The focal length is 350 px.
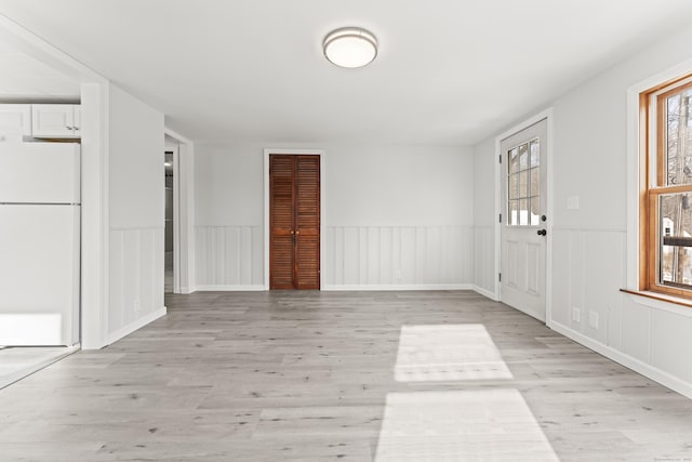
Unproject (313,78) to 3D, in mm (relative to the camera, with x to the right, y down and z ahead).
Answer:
(-275, -1271, 2893)

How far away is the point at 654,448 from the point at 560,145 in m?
2.59

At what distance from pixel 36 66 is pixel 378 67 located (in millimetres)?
2682

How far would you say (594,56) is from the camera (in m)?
2.49

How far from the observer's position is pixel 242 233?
5.34 m

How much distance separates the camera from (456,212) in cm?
551

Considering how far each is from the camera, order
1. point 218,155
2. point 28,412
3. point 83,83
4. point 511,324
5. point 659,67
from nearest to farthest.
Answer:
point 28,412
point 659,67
point 83,83
point 511,324
point 218,155

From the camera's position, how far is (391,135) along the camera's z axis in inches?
190

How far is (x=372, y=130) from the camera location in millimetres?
4551

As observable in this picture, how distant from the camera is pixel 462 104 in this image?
140 inches

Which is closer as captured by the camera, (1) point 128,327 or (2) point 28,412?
(2) point 28,412

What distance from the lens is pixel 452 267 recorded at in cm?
550

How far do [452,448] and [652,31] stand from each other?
2703mm

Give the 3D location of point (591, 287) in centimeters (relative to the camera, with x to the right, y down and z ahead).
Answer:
(204, 47, 288)

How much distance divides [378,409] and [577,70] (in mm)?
2894

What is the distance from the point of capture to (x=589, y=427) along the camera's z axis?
174 cm

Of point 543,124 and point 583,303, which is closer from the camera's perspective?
point 583,303

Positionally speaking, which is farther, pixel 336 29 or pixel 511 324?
pixel 511 324

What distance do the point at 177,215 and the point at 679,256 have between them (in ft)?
18.1

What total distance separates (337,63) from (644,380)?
2956 millimetres

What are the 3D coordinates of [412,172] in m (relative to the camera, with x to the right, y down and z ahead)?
(1.05, -0.92, 5.46)

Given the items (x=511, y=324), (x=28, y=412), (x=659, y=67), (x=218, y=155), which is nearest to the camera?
(x=28, y=412)

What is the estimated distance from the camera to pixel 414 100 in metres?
3.41
